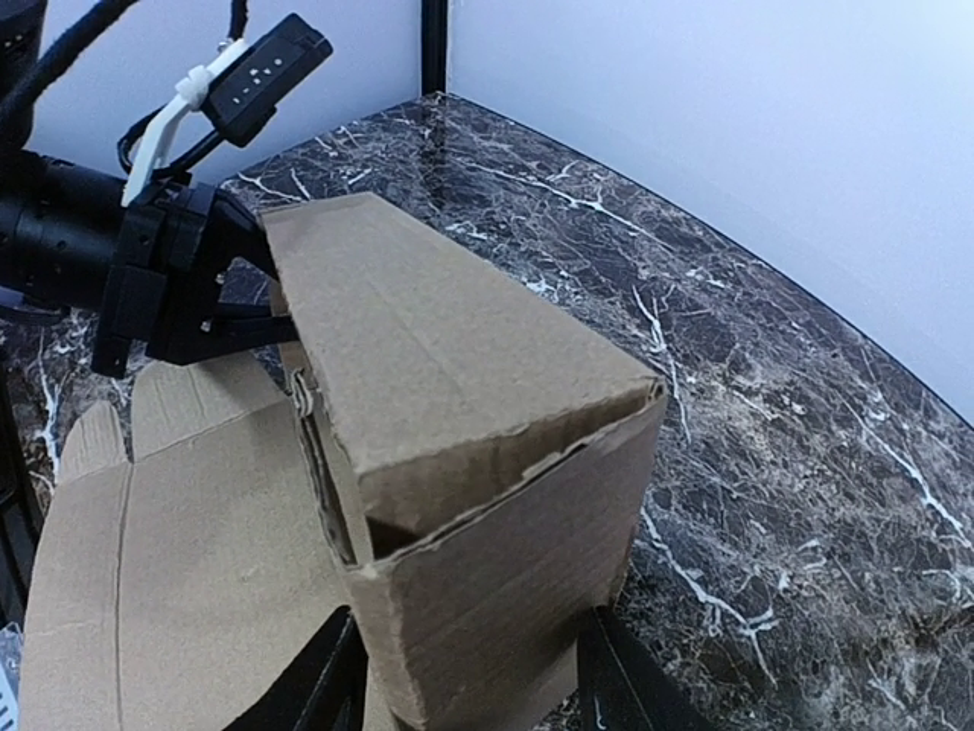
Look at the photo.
(1) In the camera on the hand, the box at (445, 480) is how much up or down from the gripper center line?
Solution: 4.5 centimeters up
(2) Compute the lateral displacement of the box at (445, 480) from the center of the fingertips.
Solution: 0.4 centimeters left
